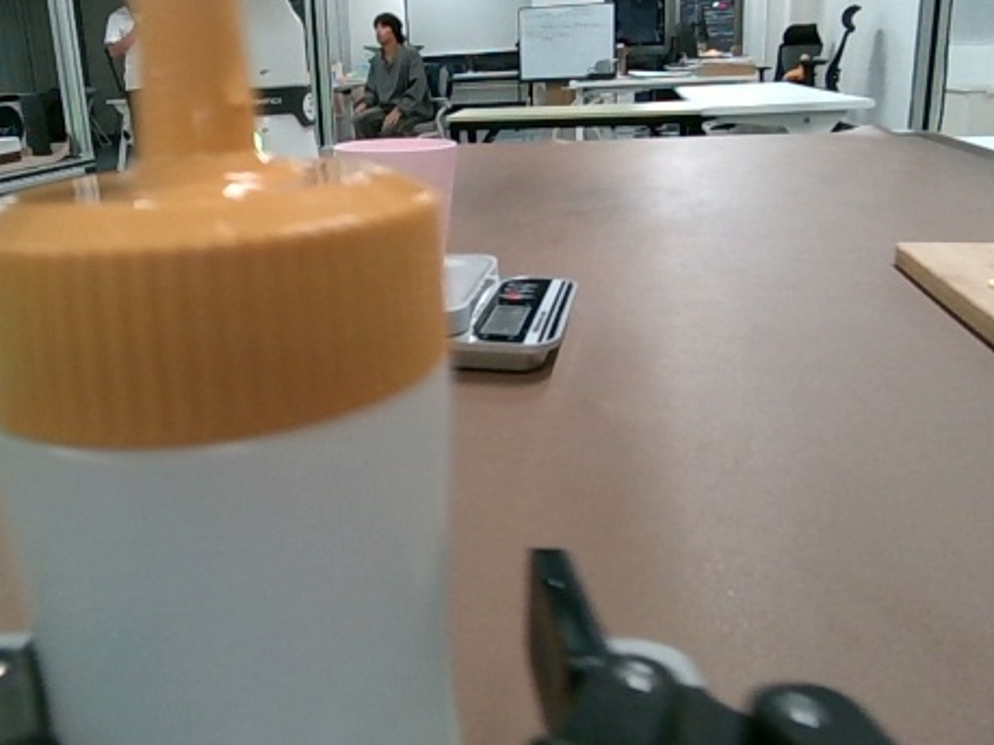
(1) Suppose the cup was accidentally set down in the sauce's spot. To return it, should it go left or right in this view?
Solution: right
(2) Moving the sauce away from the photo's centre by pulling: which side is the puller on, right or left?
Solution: left
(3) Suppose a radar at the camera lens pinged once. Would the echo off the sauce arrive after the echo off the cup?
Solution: no
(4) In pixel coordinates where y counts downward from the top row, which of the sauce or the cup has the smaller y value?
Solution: the cup
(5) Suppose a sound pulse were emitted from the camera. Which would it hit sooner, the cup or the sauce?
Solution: the sauce
